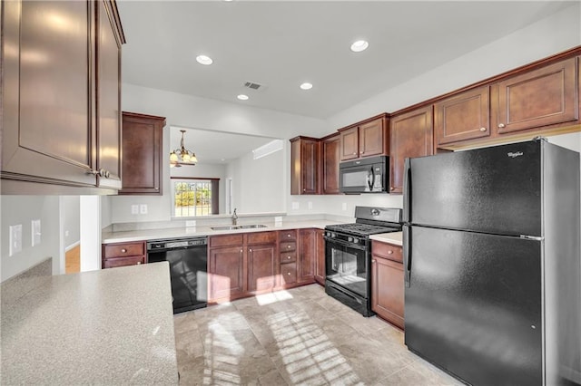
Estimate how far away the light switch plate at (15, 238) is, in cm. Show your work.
Endpoints: (12, 225), (12, 255)
Actual size ≈ 13.4 cm
Apparent size = 255 − 225 = 30 px
Focal length ≈ 260 px
Depth = focal length × actual size / apparent size = 260 × 13.4 / 30 = 116.1 cm
